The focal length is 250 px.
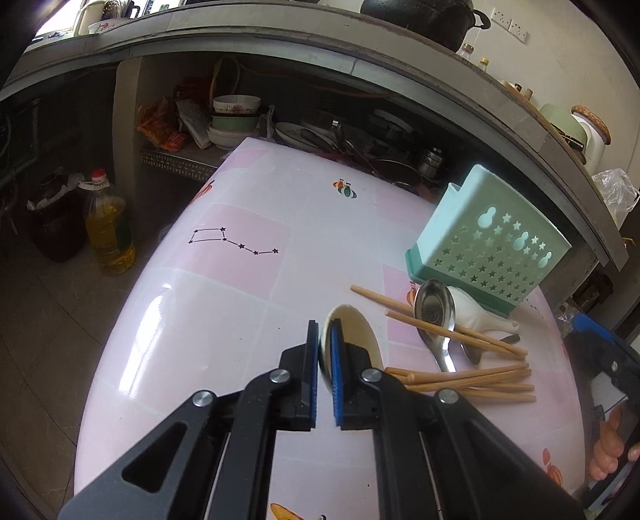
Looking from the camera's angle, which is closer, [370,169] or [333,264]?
[333,264]

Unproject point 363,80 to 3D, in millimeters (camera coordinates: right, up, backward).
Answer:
(80, 347, -349)

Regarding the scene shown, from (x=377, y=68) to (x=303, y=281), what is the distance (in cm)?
40.2

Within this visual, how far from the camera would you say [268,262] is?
0.678 ft

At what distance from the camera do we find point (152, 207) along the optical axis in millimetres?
720

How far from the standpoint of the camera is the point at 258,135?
0.599 m

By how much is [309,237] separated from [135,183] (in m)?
0.711

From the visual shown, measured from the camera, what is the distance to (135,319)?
0.133m

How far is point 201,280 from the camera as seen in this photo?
0.171 m

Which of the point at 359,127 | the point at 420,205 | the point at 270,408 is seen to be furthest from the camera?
the point at 359,127

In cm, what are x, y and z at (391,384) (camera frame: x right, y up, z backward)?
(2.3, -3.7, -7.1)

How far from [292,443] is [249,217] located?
20.7cm

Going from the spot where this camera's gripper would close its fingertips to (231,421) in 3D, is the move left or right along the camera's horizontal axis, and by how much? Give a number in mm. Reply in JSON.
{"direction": "left", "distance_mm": 28}

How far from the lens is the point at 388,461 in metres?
0.043

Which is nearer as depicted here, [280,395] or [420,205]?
[280,395]

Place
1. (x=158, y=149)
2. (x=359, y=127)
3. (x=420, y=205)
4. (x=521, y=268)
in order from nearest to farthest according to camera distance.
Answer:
(x=521, y=268)
(x=420, y=205)
(x=158, y=149)
(x=359, y=127)

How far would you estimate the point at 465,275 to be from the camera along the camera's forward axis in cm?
25.1

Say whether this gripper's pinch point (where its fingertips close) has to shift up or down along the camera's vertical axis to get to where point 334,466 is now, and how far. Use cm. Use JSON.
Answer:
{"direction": "down", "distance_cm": 8.0}

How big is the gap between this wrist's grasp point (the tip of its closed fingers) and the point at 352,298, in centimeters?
8.6

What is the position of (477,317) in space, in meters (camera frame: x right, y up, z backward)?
(0.173, -0.054, -0.229)

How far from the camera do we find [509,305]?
0.264 metres

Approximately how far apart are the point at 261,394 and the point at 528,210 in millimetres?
277

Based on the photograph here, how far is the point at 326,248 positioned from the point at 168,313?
16.1 cm

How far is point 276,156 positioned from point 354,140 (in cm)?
42.9

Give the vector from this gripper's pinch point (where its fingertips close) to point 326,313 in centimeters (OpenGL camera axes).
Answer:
(0.5, 0.0, -6.0)

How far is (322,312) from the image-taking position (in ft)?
0.622

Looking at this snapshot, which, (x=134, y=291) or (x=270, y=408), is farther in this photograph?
(x=134, y=291)
